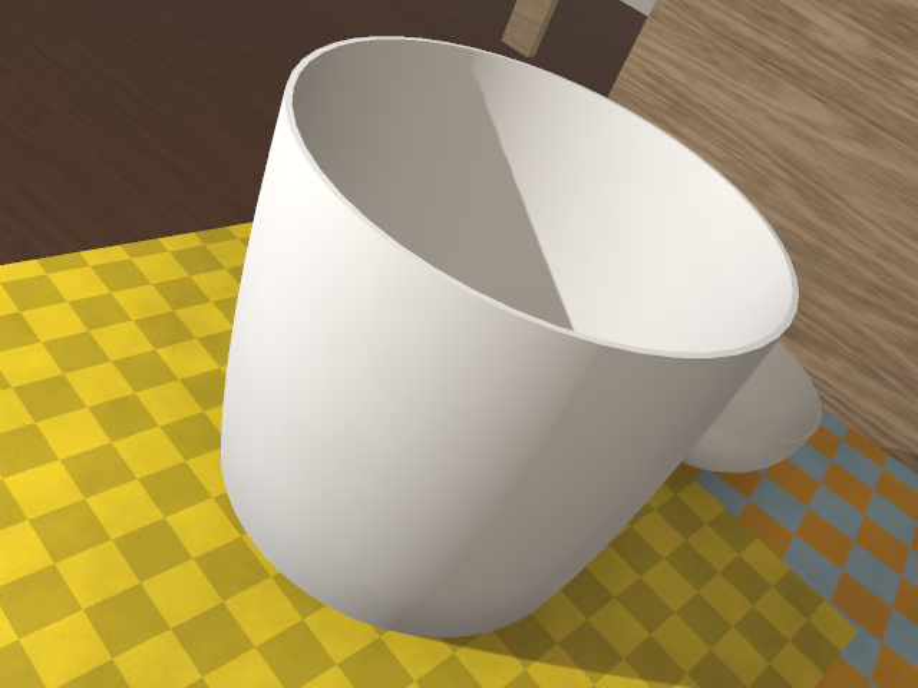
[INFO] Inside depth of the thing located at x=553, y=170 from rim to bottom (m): 0.169 m
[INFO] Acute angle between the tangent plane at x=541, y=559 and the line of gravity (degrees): 4 degrees
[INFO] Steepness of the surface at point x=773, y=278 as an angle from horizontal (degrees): 90 degrees
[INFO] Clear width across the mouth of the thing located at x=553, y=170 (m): 0.196 m
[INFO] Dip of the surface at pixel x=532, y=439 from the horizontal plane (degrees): 89 degrees
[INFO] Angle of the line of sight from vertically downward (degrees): 54 degrees
